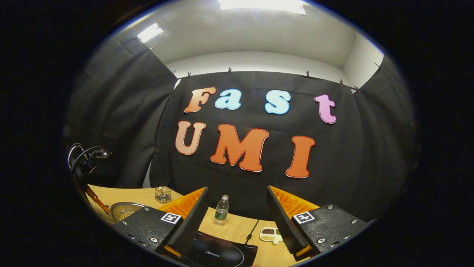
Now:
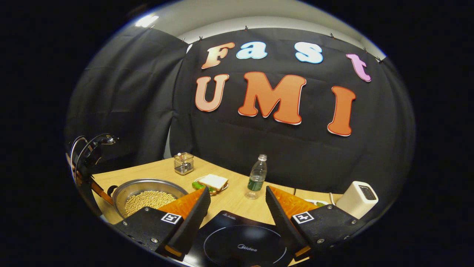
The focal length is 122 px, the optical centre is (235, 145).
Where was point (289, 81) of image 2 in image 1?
[254, 135]
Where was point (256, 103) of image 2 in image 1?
[225, 153]
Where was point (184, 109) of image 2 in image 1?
[165, 147]
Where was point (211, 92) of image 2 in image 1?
[189, 138]
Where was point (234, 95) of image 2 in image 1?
[208, 143]
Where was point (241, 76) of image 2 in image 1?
[215, 127]
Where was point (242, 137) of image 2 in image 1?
[211, 180]
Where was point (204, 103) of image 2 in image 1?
[183, 147]
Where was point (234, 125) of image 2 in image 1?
[206, 169]
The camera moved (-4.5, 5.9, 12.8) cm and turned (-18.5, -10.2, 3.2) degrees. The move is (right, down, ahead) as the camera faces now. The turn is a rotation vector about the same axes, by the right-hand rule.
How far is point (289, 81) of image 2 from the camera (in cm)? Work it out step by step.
Match in image 1: (254, 135)
Lens distortion: too large to triangulate
Estimated depth ≈ 51.4 cm
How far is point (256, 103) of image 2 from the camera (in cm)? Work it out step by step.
Match in image 1: (225, 153)
Lens distortion: too large to triangulate
Estimated depth ≈ 61.7 cm
